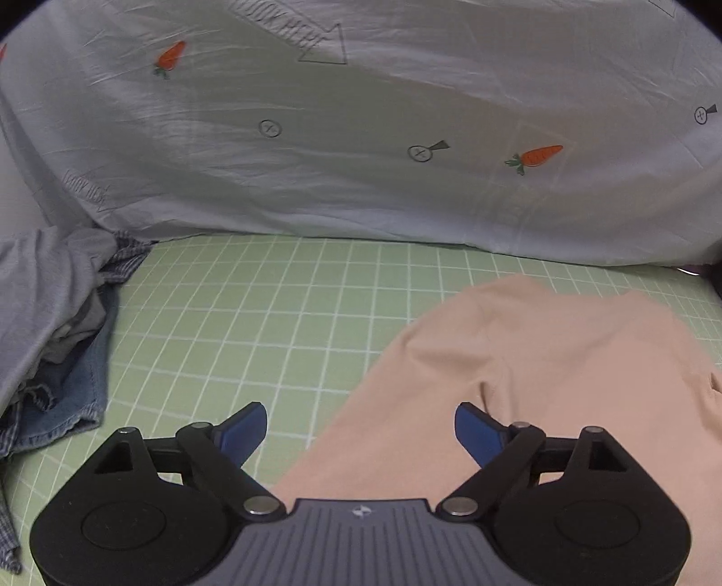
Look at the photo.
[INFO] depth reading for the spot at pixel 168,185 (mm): 436
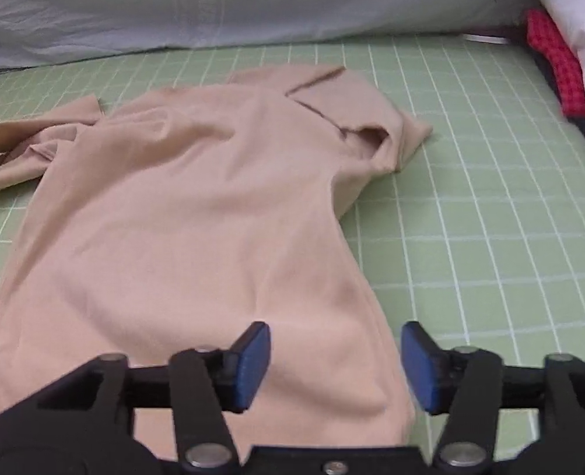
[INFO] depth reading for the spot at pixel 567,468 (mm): 45
